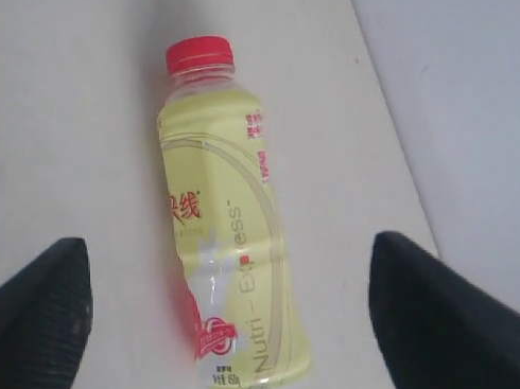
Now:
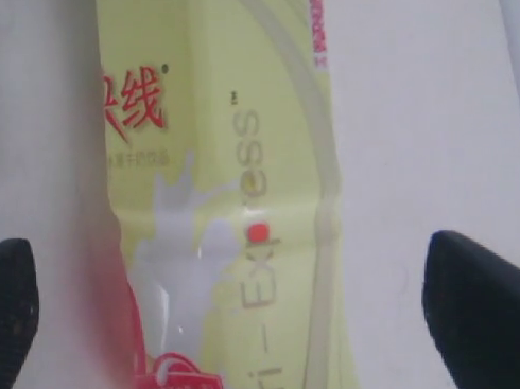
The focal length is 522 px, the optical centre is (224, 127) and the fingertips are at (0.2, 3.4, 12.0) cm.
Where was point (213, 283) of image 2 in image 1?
[227, 283]
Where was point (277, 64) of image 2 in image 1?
[245, 185]
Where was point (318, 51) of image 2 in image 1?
[264, 176]
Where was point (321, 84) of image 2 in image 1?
[266, 191]
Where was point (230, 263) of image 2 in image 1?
[234, 274]
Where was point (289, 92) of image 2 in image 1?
[252, 197]
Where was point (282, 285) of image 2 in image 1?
[257, 281]
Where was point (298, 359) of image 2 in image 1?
[267, 313]
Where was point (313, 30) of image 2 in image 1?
[261, 167]
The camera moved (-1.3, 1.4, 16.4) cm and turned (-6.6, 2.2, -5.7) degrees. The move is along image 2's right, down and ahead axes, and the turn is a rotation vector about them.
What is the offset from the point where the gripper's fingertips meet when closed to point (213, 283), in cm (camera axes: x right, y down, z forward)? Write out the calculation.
Same point in image 1: (227, 283)
Lens distortion: small
Corrected for the turn = (227, 283) rotated by (6.6, -2.2, 5.7) degrees = (195, 218)
Disparity in y = 218 − 283 = -65 px
Pixels from centre = 218 − 127 = 91 px
Depth = (focal length × move down − pixels from centre × move ahead) ÷ disparity = (522 × 1.4 − 91 × 16.4) ÷ (-65) = (730.8 − 1492.4) ÷ (-65) = -761.6 ÷ (-65) = 11.7 cm
Right of the camera = (x − centre x) × depth ÷ focal length = (213 − 224) × 11.7 ÷ 522 = -0.2 cm
Down from the camera = (y − centre y) × depth ÷ focal length = (283 − 127) × 11.7 ÷ 522 = 3.5 cm
From the fingertips = (right, down, depth) − fingertips = (-0.2, 3.5, 11.7) − (0.2, 3.4, 12.0) = (-0.4, 0.1, -0.3) cm
Between the fingers? yes
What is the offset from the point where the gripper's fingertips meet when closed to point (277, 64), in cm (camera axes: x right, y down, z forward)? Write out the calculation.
Same point in image 1: (245, 185)
Lens distortion: small
Corrected for the turn = (245, 185) rotated by (6.6, -2.2, 5.7) degrees = (222, 125)
Disparity in y = 125 − 64 = 61 px
Pixels from centre = 125 − 127 = -2 px
Depth = (focal length × move down − pixels from centre × move ahead) ÷ disparity = (522 × 1.4 − (-2) × 16.4) ÷ 61 = (730.8 − (-32.8)) ÷ 61 = 763.6 ÷ 61 = 12.5 cm
Right of the camera = (x − centre x) × depth ÷ focal length = (277 − 224) × 12.5 ÷ 522 = 1.3 cm
Down from the camera = (y − centre y) × depth ÷ focal length = (64 − 127) × 12.5 ÷ 522 = -1.5 cm
From the fingertips = (right, down, depth) − fingertips = (1.3, -1.5, 12.5) − (0.2, 3.4, 12.0) = (1.1, -4.9, 0.5) cm
Between the fingers? no
